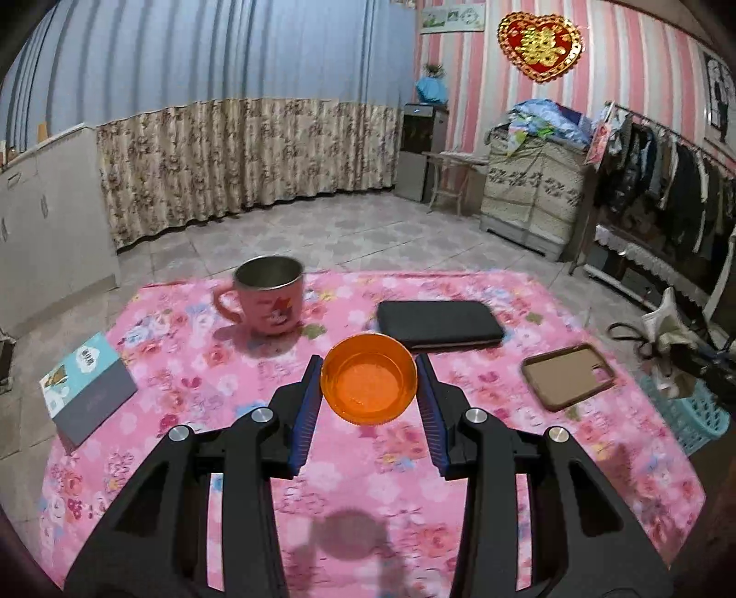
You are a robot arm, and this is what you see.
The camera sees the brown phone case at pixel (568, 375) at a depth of 271 mm.
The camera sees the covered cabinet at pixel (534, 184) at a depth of 1714 mm.
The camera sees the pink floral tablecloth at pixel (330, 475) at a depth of 180 mm.
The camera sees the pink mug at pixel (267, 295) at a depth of 265 mm.
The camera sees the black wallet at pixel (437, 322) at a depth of 329 mm.
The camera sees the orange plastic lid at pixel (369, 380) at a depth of 115 mm.
